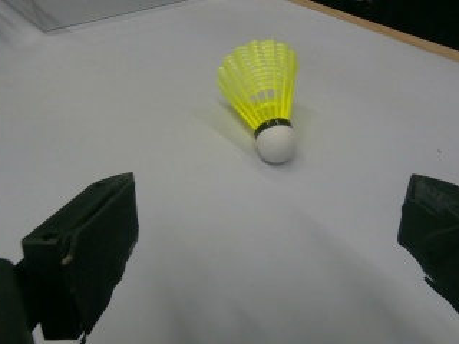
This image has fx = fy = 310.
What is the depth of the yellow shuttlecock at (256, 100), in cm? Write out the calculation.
Actual span ≈ 7.0 cm
Edge pixels: (255, 139), (259, 41)
Span in the image = √((259 - 255)² + (139 - 41)²) = 98 px
Distance = focal length · actual span / span in the image = 310 · 7.0 / 98 = 22.1 cm
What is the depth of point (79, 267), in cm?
6.3
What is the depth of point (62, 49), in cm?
32.0
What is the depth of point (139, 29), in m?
0.366
